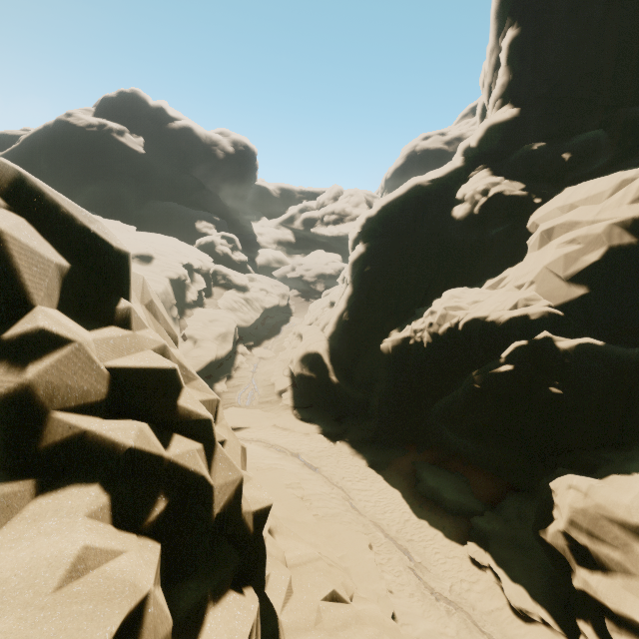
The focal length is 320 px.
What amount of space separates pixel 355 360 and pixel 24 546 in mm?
26117

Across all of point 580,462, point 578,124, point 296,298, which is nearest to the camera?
point 580,462

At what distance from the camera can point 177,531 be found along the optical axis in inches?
97.7

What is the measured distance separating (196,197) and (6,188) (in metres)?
74.8

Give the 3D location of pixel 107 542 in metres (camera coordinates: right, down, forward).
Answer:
(-1.14, 1.20, 1.72)

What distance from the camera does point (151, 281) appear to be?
97.1ft

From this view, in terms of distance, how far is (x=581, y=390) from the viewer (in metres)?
12.7

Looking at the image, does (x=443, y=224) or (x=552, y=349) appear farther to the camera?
(x=443, y=224)

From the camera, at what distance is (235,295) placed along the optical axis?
42.8 m

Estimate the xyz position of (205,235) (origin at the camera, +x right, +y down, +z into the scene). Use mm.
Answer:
(-20216, -14920, 56500)

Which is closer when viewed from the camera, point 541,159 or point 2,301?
point 2,301

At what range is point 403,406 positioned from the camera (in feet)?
68.5

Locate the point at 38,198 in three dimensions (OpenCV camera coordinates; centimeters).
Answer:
(-229, -99, 261)

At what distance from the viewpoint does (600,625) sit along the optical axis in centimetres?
977

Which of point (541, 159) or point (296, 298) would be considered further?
point (296, 298)

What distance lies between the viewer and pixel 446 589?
1270cm

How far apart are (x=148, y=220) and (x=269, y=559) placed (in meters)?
62.2

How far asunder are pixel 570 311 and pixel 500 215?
8.71 m

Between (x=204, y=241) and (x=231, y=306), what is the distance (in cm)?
1583

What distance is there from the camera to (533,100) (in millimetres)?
22703

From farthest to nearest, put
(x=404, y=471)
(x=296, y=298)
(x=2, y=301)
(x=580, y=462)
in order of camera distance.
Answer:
1. (x=296, y=298)
2. (x=404, y=471)
3. (x=580, y=462)
4. (x=2, y=301)

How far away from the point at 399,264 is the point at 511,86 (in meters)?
15.5

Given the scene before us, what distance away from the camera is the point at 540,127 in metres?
22.3
